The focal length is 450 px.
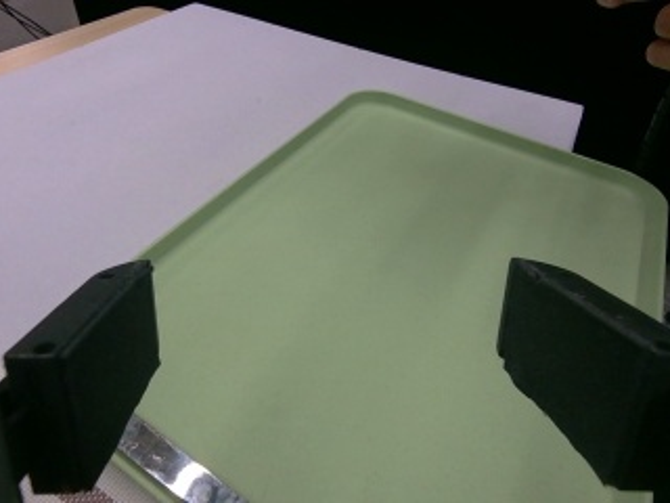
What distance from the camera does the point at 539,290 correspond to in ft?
0.31

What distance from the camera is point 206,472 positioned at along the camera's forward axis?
0.18m

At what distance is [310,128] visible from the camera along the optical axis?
0.39 meters

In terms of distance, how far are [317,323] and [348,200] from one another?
0.384ft

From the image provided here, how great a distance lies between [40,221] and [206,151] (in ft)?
0.44

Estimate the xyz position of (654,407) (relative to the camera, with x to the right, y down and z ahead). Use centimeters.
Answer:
(4.7, 2.3, 7.1)

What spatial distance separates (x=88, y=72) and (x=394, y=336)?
0.40 metres

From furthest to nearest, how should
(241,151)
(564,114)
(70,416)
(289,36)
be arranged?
(289,36), (564,114), (241,151), (70,416)

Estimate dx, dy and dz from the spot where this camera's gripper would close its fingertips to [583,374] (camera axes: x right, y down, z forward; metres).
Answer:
(0.043, 0.015, -0.031)

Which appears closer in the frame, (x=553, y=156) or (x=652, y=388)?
(x=652, y=388)

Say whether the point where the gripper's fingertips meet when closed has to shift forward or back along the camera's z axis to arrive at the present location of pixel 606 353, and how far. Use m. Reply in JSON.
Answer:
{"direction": "back", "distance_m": 0.035}

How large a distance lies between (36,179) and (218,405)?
0.737ft

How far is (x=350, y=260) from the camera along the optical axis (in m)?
0.29

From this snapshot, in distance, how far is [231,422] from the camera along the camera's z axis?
0.661 feet

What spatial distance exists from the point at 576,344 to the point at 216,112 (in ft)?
1.26

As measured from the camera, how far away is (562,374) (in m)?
0.09

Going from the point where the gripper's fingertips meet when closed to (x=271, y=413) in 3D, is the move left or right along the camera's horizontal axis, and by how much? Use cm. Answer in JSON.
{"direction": "left", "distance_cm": 2.9}

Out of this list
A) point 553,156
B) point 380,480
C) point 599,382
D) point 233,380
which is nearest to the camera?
point 599,382

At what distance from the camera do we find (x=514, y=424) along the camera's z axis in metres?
0.23

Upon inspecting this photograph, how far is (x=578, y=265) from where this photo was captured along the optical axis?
31.9cm

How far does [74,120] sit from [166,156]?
0.320 feet

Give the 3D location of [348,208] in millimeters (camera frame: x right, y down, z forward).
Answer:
(9, -31, 329)

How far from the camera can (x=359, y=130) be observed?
16.16 inches

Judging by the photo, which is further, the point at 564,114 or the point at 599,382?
the point at 564,114

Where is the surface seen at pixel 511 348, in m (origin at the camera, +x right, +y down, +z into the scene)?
(0.038, 0.021, 0.102)

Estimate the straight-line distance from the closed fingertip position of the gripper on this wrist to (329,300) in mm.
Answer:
152

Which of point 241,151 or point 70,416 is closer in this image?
point 70,416
